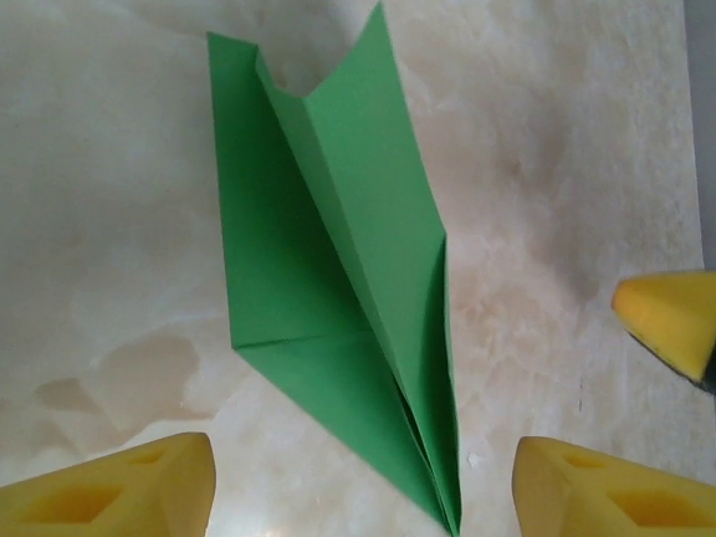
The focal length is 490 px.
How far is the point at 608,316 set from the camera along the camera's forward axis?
341 mm

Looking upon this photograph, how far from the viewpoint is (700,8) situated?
0.58m

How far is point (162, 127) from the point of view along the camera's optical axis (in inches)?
5.48

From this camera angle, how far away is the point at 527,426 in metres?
0.26

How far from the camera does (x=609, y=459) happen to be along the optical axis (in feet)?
0.26

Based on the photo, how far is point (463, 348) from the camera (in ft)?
0.74

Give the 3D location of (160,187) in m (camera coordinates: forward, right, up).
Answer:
(0.138, -0.055, 0.023)

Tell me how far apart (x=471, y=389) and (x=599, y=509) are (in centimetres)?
16.7

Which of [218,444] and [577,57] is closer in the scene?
[218,444]

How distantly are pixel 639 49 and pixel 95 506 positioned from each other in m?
0.51

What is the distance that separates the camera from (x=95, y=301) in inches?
4.88

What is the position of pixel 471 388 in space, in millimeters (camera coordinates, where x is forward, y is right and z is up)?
(228, 53, -56)

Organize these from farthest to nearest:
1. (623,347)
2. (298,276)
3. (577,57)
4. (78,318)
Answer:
(623,347) → (577,57) → (298,276) → (78,318)

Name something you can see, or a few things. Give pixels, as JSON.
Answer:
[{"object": "green paper", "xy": [343, 290]}]

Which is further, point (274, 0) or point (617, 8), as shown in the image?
point (617, 8)

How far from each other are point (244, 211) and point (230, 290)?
0.03 metres

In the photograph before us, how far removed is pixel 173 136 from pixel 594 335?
0.956 ft

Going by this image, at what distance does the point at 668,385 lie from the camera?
418 millimetres
